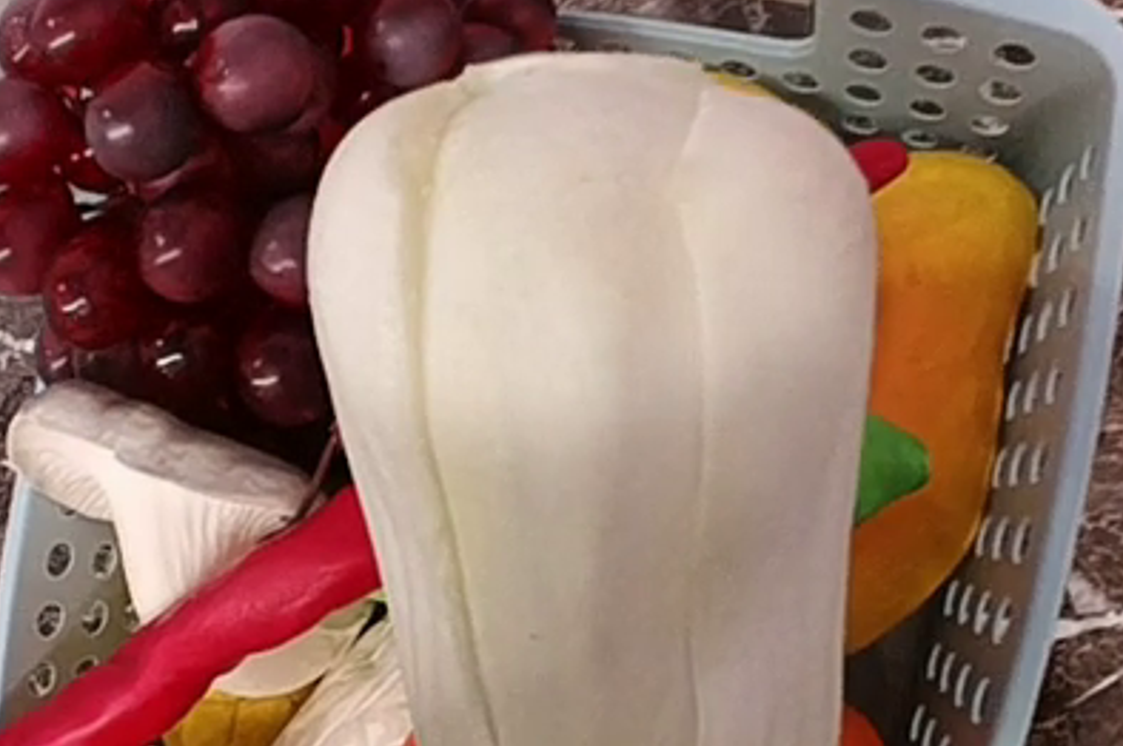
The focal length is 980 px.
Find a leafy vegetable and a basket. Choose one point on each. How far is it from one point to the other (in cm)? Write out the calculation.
Leafy vegetable: pixel (597, 502), depth ≈ 8.5 cm
Basket: pixel (1038, 61), depth ≈ 17.4 cm
Gap in the image plane ≈ 11.2 cm
Depth gap = 17.4 − 8.5 = 8.9 cm
Distance = √(gap in the image plane² + depth gap²) = √(11.2² + 8.9²) = 14.3 cm
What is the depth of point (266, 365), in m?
0.160
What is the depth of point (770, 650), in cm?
9.7
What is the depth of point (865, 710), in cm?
22.6
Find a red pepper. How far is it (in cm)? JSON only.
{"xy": [141, 699], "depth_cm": 15.6}
